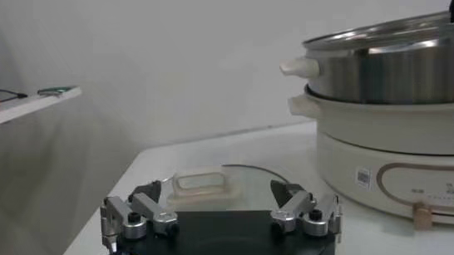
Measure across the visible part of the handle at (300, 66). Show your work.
Actual span: about 5.3 cm
Edges: (281, 63), (319, 69)
Apparent span = sqrt((319 - 281)^2 + (69 - 63)^2) = 38 px
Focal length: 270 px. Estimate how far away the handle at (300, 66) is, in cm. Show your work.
Depth = focal length * actual span / apparent span = 270 * 5.3 / 38 = 37.7 cm
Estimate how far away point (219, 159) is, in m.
0.611
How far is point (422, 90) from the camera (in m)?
0.266
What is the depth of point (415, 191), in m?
0.299
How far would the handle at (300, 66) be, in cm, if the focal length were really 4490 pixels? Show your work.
Depth = focal length * actual span / apparent span = 4490 * 5.3 / 38 = 626.2 cm
